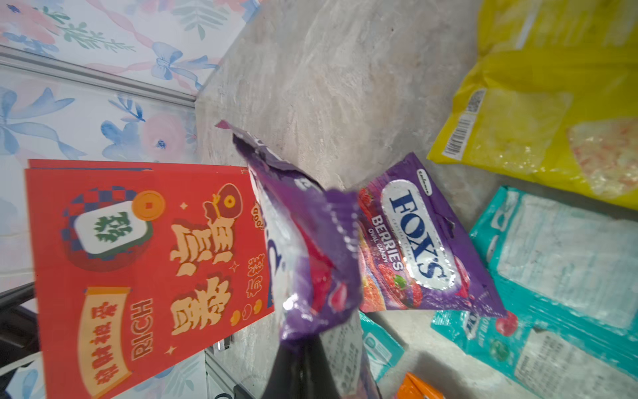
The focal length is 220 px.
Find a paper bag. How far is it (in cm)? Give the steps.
Location: (145, 262)
Edge pixels: (142, 163), (161, 371)
Span in the image = sqrt((161 - 142)**2 + (371 - 163)**2) = 209 px
Actual span ~ 19.3 cm
Distance = focal length * actual span / span in the image = 220 * 19.3 / 209 = 20.3 cm
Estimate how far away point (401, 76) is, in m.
0.23
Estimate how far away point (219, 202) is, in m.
0.25
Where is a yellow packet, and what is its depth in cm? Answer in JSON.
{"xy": [552, 103], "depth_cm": 13.4}
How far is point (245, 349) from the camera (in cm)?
49.6
